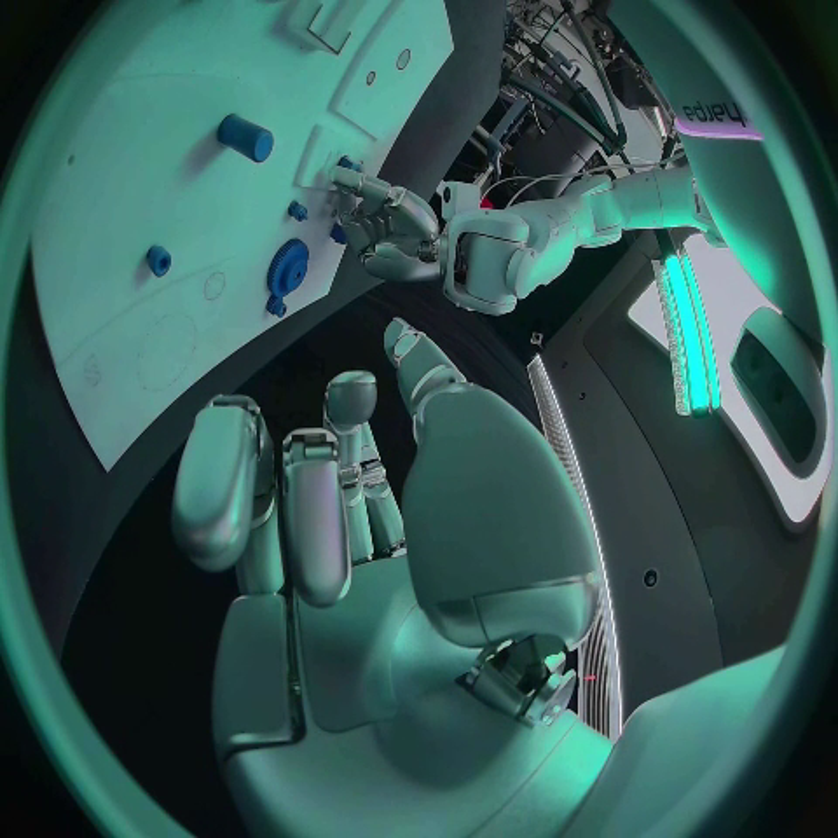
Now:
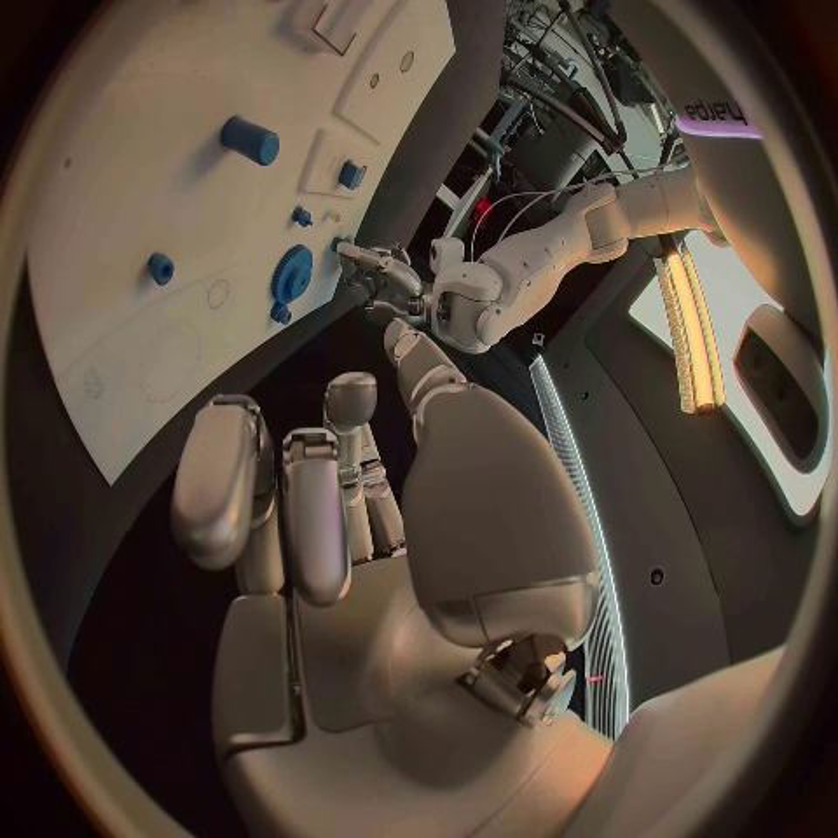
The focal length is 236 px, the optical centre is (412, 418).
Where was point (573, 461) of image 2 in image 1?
[569, 463]
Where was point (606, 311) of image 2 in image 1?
[605, 313]
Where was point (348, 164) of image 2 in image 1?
[344, 160]
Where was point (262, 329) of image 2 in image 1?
[258, 321]
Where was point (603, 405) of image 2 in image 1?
[600, 406]
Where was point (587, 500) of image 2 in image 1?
[584, 501]
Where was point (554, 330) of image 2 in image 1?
[552, 331]
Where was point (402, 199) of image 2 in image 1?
hidden
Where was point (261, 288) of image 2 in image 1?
[256, 281]
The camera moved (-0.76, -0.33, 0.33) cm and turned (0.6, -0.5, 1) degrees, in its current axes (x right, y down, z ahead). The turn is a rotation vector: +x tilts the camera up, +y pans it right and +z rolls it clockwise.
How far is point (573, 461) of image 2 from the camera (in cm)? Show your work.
In image 1: (569, 463)
Lens distortion: too large to triangulate
Depth ≈ 163.9 cm
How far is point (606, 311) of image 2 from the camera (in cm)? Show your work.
In image 1: (605, 313)
Lens distortion: too large to triangulate
Depth ≈ 195.7 cm
